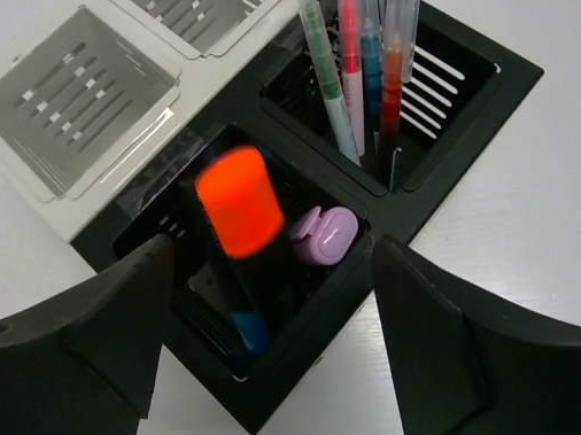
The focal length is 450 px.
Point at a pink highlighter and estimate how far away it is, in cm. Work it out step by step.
Pixel: (323, 237)
Edges: (323, 212), (323, 264)
Span in pixels = 264 - 212 = 52 px
Actual span: about 1.9 cm
Distance = focal length * actual span / span in pixels = 450 * 1.9 / 52 = 16.4 cm
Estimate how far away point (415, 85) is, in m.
0.25
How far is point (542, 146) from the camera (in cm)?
31.7
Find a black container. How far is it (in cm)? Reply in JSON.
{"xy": [471, 82], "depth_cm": 21.3}
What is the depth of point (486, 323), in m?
0.08
